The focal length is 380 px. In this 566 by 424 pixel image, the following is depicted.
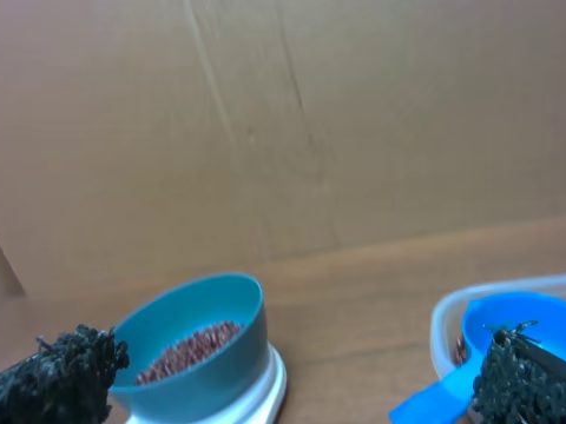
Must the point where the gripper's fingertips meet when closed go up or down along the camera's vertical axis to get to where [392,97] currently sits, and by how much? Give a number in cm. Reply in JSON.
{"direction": "up", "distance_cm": 20.2}

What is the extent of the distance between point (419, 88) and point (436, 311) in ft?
1.131

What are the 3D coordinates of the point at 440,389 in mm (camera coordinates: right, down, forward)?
(98, 110, 232)

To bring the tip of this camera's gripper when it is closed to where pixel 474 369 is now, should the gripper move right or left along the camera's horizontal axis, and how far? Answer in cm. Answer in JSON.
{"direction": "right", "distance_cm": 11.7}

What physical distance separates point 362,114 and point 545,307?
372 millimetres

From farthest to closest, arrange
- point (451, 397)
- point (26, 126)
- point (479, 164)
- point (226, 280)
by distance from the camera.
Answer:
1. point (26, 126)
2. point (479, 164)
3. point (226, 280)
4. point (451, 397)

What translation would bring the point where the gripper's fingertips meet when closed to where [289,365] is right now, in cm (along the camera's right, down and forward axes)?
(0.3, 13.3, 32.1)

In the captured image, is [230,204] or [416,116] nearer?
[416,116]

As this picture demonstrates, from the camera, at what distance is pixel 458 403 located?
21.9 centimetres

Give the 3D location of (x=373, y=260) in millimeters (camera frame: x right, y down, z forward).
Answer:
(139, 75, 581)

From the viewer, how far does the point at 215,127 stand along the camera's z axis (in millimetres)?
653

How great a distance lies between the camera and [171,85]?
651 millimetres

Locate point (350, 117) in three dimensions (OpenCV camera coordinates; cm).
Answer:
(10.3, -14.4, 57.5)

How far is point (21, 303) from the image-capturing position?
36.76 inches

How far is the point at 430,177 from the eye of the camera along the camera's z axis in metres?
0.567

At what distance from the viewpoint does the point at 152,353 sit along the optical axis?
0.419m

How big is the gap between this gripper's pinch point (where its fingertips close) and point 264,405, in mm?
285

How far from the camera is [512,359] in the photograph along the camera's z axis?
82mm

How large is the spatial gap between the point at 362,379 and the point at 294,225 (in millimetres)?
340

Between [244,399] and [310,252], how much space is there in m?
0.363

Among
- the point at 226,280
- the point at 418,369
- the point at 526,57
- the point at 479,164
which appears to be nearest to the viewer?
the point at 418,369

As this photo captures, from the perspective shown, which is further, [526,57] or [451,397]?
[526,57]

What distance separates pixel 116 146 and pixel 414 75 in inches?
21.30

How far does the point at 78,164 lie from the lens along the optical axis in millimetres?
773

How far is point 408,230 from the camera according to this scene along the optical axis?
1.991ft

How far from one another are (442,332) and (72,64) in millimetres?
737

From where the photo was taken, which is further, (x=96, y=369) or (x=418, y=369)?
(x=418, y=369)
